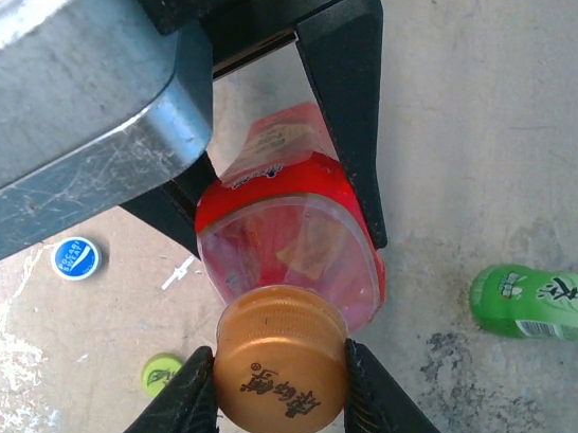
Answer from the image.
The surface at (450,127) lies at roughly 40.1 centimeters from the camera.
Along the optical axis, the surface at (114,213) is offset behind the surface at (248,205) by 17.3 centimeters.
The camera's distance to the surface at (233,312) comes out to 9.2 centimeters.
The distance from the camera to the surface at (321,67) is 10.1 centimeters.
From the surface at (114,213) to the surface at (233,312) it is 23.0 centimeters.
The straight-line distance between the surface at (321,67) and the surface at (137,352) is 25.8 centimeters.
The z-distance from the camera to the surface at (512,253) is 41.6 centimeters.
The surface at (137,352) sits 28.9 centimeters from the camera.
